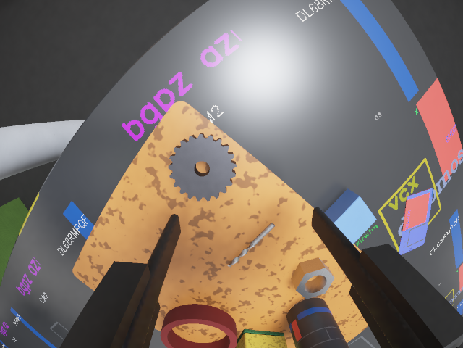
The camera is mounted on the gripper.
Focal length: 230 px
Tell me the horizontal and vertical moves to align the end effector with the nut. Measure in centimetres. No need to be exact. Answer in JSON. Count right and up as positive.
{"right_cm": 8, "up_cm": -10}
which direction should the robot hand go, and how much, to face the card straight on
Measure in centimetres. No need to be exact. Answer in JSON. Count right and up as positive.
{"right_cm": 23, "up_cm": -4}
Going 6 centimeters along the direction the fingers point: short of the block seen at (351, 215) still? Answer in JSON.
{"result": false}
